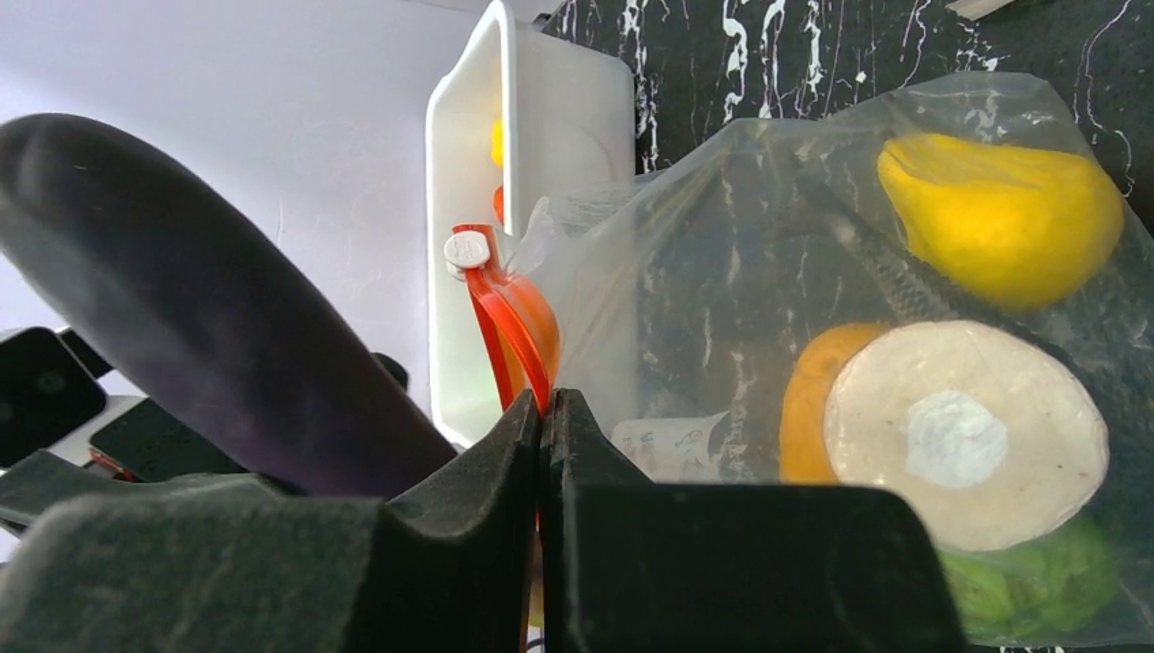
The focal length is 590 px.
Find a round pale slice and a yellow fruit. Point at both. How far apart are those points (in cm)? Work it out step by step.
Round pale slice: at (964, 427), depth ≈ 20.8 cm
Yellow fruit: at (1011, 214), depth ≈ 22.8 cm
Difference in the image plane ≈ 8.6 cm
Depth difference = 22.8 - 20.8 = 2.0 cm
Distance = √(difference in the image plane² + depth difference²) = √(8.6² + 2.0²) = 8.8 cm
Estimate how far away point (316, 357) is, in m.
0.148
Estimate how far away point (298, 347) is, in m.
0.145
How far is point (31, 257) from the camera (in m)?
0.126
